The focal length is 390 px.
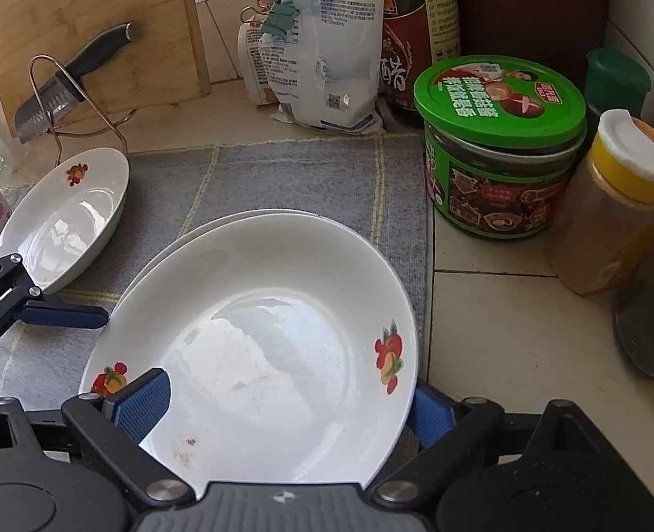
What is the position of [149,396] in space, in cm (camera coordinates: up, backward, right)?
(-4.3, -11.3, -5.7)

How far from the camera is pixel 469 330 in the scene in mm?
202

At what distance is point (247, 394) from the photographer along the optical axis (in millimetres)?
171

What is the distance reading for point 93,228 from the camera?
0.307 metres

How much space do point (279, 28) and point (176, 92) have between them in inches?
4.36

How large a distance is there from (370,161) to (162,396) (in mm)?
224

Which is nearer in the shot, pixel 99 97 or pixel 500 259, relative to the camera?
pixel 500 259

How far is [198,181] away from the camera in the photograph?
1.035 feet

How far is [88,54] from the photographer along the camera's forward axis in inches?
10.87

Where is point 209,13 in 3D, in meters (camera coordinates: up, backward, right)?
(0.270, -0.340, -0.116)

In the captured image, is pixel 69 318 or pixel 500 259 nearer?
pixel 69 318

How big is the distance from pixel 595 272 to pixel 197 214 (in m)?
0.279

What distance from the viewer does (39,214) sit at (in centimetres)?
33.5

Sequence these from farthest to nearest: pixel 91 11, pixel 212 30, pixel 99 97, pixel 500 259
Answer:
pixel 212 30, pixel 99 97, pixel 91 11, pixel 500 259

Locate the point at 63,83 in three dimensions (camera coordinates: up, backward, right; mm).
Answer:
(197, -308, -267)

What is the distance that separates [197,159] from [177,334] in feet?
0.645

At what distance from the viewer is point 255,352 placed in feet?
0.598

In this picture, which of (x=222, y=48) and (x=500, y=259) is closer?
(x=500, y=259)

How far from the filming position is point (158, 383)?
120 millimetres

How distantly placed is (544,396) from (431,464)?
0.148 meters

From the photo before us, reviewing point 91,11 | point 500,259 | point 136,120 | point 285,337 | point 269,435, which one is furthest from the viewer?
point 136,120

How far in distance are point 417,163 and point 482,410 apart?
0.221 metres

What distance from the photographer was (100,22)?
274 mm
